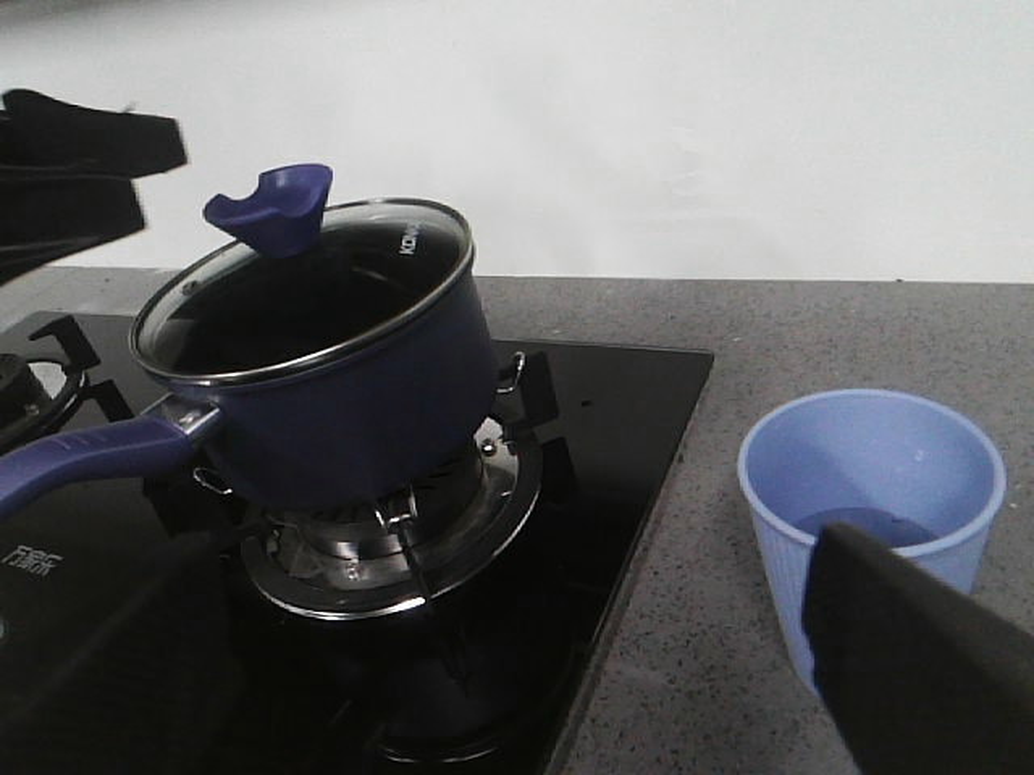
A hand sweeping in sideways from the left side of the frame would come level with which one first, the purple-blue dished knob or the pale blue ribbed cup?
the purple-blue dished knob
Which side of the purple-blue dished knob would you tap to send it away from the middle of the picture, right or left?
right
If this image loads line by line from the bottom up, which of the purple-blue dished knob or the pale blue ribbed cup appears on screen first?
the pale blue ribbed cup
